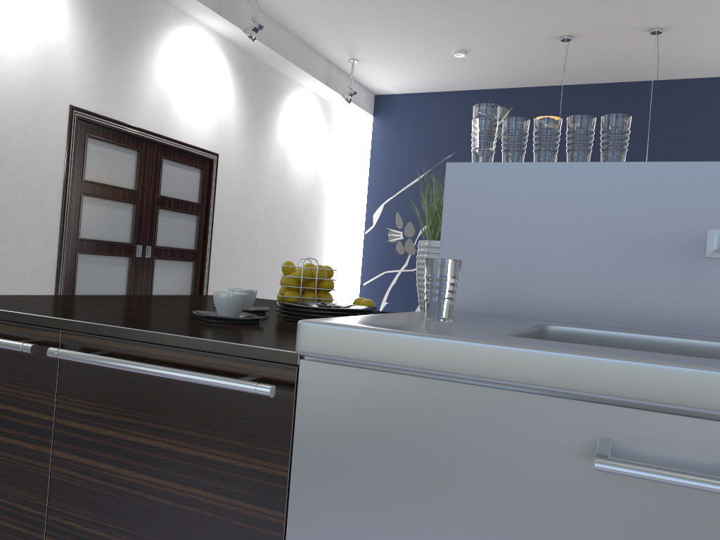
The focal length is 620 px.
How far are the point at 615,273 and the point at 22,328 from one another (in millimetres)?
1314

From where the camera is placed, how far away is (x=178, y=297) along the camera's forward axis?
2.18 meters

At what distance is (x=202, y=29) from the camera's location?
5860 millimetres

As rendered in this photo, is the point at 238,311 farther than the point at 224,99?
No

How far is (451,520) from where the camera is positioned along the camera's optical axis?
0.90 metres

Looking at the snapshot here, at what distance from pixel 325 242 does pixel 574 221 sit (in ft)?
22.8

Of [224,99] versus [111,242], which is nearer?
[111,242]

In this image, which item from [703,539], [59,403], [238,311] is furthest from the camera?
[238,311]

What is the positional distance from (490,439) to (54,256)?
14.5 ft

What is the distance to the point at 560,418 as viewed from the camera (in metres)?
0.84

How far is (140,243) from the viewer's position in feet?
17.6

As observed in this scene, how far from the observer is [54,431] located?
123 cm

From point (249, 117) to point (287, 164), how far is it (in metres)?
0.90

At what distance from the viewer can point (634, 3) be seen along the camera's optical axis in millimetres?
5405

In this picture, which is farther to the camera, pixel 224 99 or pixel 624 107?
pixel 624 107

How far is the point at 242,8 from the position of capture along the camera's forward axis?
590cm

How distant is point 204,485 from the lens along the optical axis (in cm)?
108

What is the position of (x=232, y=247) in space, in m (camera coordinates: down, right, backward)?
(-0.24, -1.33, -6.51)

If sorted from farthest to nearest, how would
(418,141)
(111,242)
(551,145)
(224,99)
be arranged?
(418,141), (224,99), (111,242), (551,145)

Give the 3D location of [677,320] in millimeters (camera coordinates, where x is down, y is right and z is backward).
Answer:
(115, 719, -1411)

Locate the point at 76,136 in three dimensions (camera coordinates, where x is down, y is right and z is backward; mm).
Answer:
(-994, -2117, -4652)

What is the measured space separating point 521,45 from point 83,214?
462 cm

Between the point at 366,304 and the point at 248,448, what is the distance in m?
1.07
